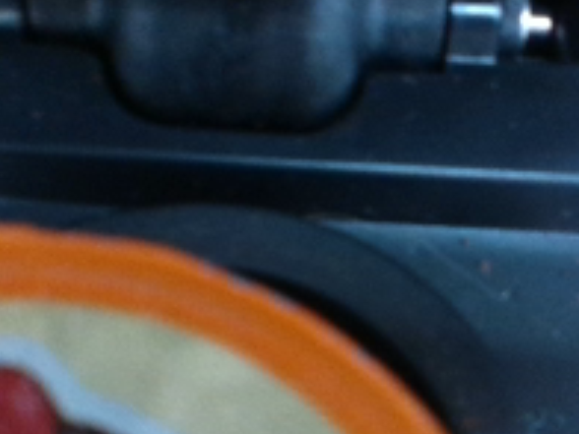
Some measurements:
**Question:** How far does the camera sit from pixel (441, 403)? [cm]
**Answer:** 7.3 centimeters

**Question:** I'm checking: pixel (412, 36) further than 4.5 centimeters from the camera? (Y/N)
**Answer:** Y

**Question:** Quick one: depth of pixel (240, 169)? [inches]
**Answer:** 3.2 inches

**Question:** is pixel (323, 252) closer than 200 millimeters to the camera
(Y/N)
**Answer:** Y

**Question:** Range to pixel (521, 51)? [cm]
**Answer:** 8.6 centimeters

